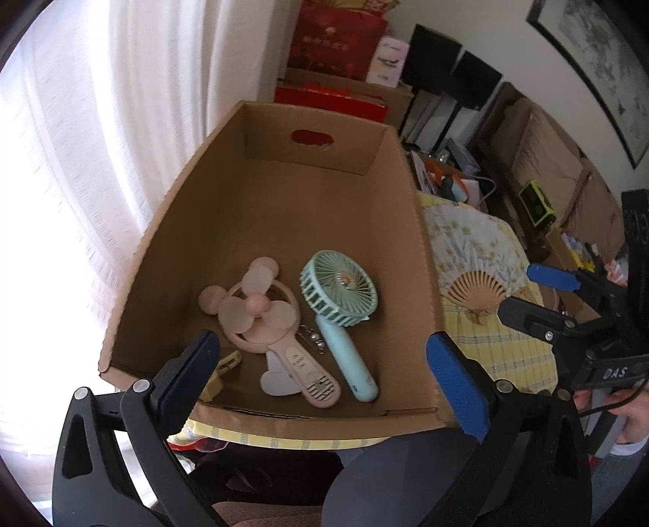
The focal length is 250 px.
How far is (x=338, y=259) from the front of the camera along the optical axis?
270mm

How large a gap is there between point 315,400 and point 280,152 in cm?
36.4

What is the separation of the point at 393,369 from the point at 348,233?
7.63 inches

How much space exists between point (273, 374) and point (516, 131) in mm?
1235

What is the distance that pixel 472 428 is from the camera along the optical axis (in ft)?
0.194

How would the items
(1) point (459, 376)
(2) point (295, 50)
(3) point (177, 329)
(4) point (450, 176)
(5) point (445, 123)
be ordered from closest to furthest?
(1) point (459, 376) < (3) point (177, 329) < (2) point (295, 50) < (4) point (450, 176) < (5) point (445, 123)

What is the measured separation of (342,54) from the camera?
485 millimetres

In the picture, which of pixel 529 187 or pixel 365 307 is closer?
pixel 365 307

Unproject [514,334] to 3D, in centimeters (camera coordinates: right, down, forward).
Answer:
(32.1, 12.2, 31.4)

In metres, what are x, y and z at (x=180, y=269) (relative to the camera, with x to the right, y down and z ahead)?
(-0.141, 0.008, 0.220)

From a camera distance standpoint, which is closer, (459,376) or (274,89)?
(459,376)

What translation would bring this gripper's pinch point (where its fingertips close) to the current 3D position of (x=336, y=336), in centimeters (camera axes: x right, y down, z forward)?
(1.4, 4.0, 11.0)

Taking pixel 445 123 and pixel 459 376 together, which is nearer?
pixel 459 376

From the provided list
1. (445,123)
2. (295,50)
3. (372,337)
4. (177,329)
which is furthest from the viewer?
(445,123)

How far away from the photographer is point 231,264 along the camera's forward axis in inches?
11.16

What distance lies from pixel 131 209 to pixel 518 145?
4.210 ft

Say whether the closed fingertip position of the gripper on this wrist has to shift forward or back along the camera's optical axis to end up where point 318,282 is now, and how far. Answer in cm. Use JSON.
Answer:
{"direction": "forward", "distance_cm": 9.8}

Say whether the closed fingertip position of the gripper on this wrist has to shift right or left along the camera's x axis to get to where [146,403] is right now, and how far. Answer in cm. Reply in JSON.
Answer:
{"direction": "left", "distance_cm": 5.6}

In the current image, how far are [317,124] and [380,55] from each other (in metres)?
0.429

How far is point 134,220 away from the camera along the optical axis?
28.3 cm

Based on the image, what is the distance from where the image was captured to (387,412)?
196 millimetres

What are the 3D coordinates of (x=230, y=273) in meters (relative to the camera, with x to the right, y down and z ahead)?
(-0.107, 0.014, 0.277)

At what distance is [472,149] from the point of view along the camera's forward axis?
3.190 feet

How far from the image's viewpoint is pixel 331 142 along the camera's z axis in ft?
1.236

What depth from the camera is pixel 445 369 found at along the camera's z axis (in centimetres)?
8.8

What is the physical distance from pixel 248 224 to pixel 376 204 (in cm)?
18.3

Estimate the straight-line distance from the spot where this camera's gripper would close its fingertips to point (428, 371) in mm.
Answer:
92
